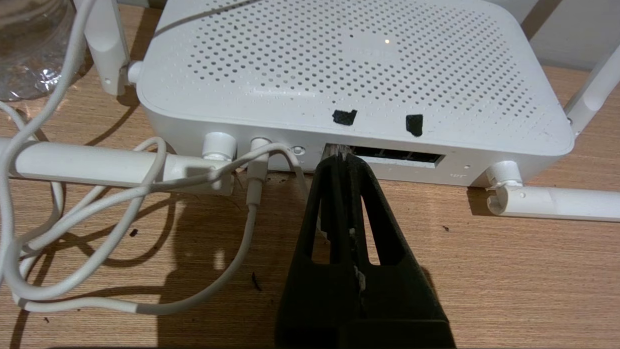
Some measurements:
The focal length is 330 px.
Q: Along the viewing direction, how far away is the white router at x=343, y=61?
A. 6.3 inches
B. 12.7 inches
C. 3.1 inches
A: A.
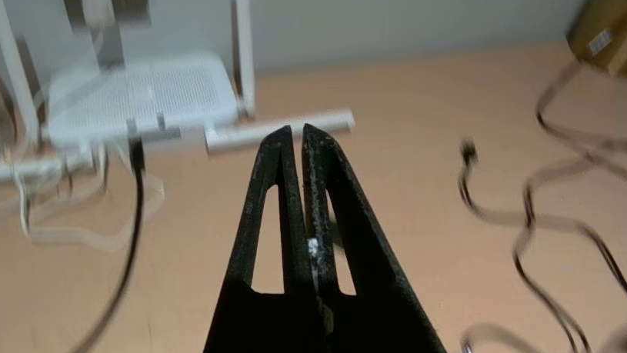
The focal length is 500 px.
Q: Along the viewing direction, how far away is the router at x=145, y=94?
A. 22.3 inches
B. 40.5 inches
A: A.
